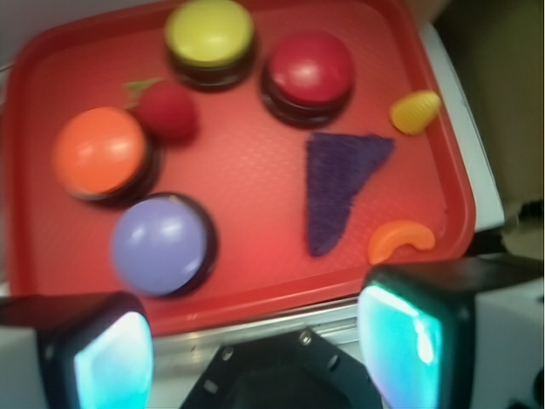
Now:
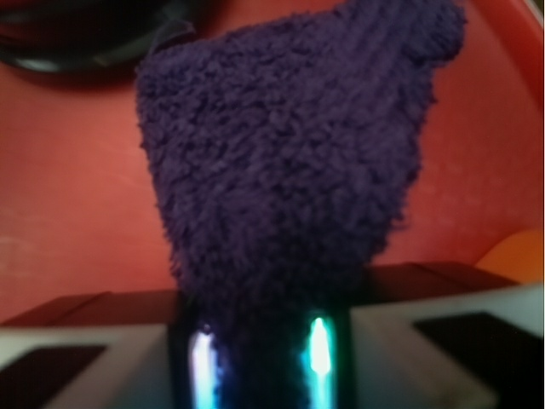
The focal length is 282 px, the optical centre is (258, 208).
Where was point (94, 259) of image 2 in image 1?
[278, 181]
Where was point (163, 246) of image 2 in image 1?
[299, 184]
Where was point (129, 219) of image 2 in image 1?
[292, 174]
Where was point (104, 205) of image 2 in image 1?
[286, 167]
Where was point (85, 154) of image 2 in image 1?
[285, 151]
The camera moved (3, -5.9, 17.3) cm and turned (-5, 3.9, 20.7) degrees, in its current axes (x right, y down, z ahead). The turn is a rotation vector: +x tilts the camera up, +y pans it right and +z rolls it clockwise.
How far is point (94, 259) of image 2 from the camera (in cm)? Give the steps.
Match in image 1: (278, 181)
Lens distortion: small
Corrected for the turn = (278, 181) rotated by (5, -3.9, -20.7) degrees = (244, 154)
Disparity in x = 244 - 94 = 150 px
Pixels from centre = 244 - 258 = -14 px
Depth = (focal length * move right - pixels from centre * move ahead) / disparity = (282 * 3 - (-14) * 17.3) / 150 = (846 - (-242.2)) / 150 = 1088.2 / 150 = 7.3 cm
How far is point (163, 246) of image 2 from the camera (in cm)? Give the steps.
Match in image 1: (299, 184)
Lens distortion: small
Corrected for the turn = (299, 184) rotated by (5, -3.9, -20.7) degrees = (265, 150)
Disparity in x = 265 - 163 = 102 px
Pixels from centre = 265 - 258 = 7 px
Depth = (focal length * move right - pixels from centre * move ahead) / disparity = (282 * 3 - 7 * 17.3) / 102 = (846 - 121.1) / 102 = 724.9 / 102 = 7.1 cm
